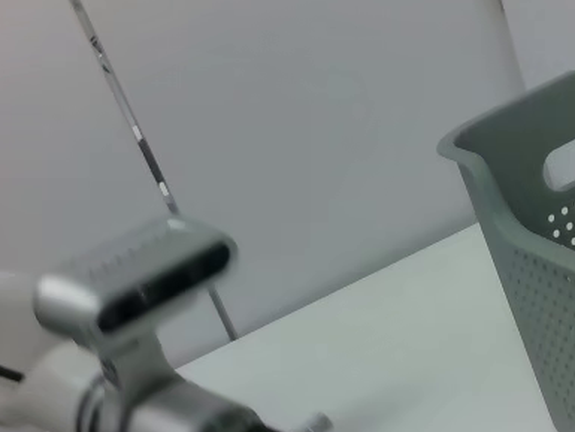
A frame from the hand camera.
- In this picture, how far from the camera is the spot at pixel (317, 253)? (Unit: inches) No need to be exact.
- approx. 35 in
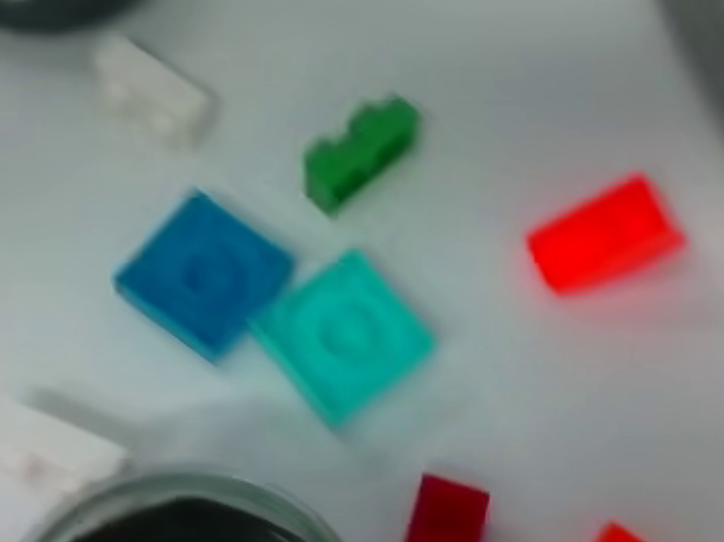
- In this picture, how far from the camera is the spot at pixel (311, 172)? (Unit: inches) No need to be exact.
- approx. 12 in
